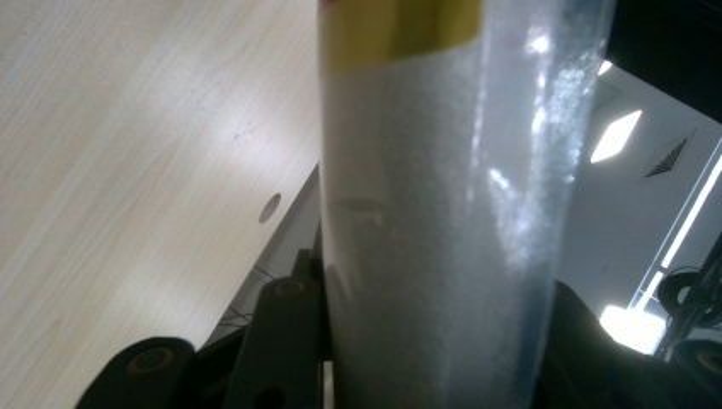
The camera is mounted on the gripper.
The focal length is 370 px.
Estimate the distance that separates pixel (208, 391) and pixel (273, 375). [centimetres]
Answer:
1.8 cm
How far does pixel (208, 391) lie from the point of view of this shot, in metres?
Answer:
0.065 m
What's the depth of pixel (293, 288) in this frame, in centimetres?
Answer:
7.6 cm
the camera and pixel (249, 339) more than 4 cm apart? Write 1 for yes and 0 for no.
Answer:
1
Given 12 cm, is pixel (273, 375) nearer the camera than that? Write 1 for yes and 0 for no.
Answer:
1
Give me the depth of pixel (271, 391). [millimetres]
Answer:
54 mm
